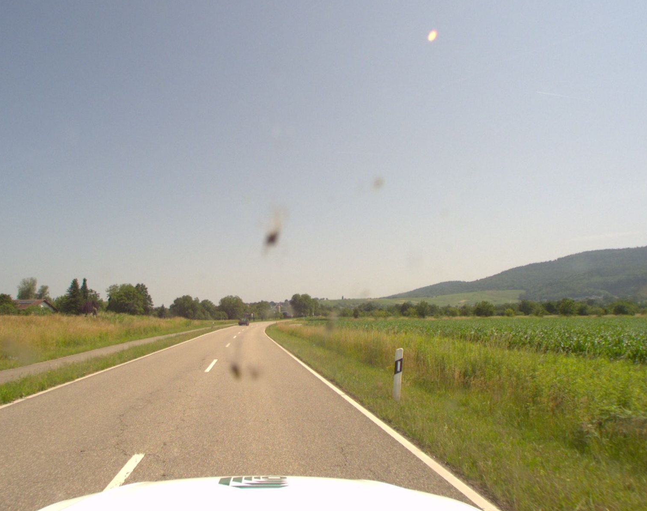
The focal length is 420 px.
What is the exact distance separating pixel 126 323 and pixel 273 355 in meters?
22.3

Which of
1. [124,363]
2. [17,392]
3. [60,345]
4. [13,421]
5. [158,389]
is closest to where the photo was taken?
[13,421]

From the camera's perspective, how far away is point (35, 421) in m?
5.35

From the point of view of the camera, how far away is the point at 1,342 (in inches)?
619

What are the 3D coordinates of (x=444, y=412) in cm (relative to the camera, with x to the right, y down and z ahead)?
(182, 240, 658)

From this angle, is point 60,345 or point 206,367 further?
point 60,345

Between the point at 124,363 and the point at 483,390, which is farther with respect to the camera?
the point at 124,363

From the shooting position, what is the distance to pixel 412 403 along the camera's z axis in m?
6.96

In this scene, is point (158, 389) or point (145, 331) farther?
point (145, 331)

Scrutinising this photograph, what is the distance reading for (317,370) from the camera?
12383 millimetres

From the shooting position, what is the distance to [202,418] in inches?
234

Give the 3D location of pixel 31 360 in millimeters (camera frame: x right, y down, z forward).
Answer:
(-12176, 4217, 15124)

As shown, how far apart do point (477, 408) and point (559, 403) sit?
1169 mm

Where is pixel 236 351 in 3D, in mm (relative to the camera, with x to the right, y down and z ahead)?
(-4343, 4685, 19945)

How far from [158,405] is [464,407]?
5.29 metres

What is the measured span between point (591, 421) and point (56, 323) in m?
28.9

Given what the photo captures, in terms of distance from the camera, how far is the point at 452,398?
27.2 ft

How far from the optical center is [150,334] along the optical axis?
38801 mm

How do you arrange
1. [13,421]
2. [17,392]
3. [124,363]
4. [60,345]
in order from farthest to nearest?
1. [60,345]
2. [124,363]
3. [17,392]
4. [13,421]

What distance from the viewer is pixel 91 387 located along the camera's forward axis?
847cm

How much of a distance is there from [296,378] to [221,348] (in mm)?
12146

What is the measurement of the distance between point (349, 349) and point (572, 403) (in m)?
11.3

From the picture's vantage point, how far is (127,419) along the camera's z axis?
5.70 meters
